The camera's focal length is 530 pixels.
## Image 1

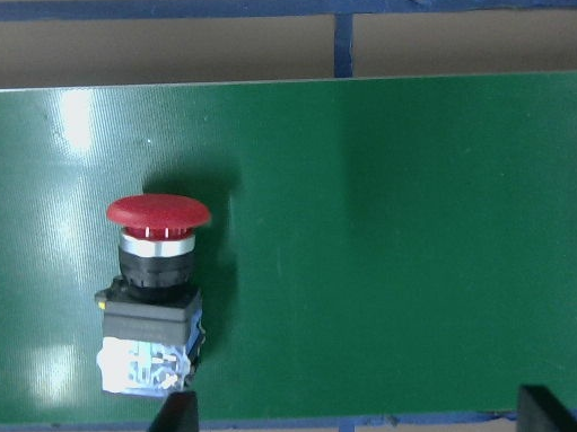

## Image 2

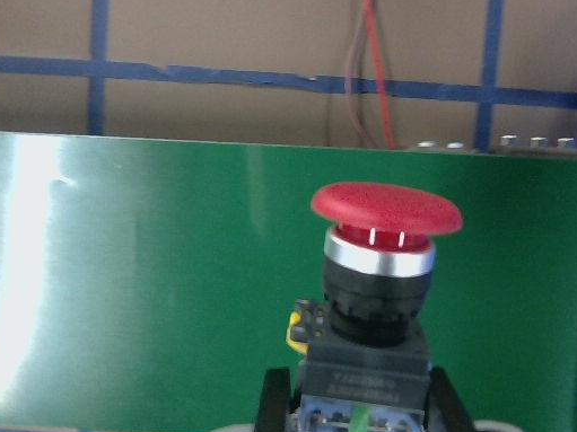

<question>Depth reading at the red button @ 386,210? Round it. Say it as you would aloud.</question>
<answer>Fourteen centimetres</answer>
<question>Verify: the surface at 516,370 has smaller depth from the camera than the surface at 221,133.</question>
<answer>Yes</answer>
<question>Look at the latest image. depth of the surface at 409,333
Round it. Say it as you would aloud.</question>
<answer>Fifteen centimetres</answer>
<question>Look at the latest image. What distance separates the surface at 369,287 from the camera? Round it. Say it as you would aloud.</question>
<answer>Fourteen centimetres</answer>
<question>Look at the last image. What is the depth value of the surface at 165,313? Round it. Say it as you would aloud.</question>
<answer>Twenty-seven centimetres</answer>
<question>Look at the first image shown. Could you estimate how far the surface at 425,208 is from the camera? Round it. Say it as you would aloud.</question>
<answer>Twenty-two centimetres</answer>
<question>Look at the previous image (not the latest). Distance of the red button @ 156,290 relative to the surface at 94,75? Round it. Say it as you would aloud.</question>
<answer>Fourteen centimetres</answer>
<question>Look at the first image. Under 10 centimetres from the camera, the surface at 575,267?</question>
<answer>No</answer>
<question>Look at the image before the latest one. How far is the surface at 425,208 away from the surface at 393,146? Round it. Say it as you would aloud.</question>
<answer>Three centimetres</answer>
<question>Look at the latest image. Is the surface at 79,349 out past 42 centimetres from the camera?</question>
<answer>No</answer>
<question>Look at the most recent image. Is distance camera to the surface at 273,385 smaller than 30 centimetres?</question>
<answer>Yes</answer>
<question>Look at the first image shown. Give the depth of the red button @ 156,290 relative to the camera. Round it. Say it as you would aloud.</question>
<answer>Twenty-one centimetres</answer>
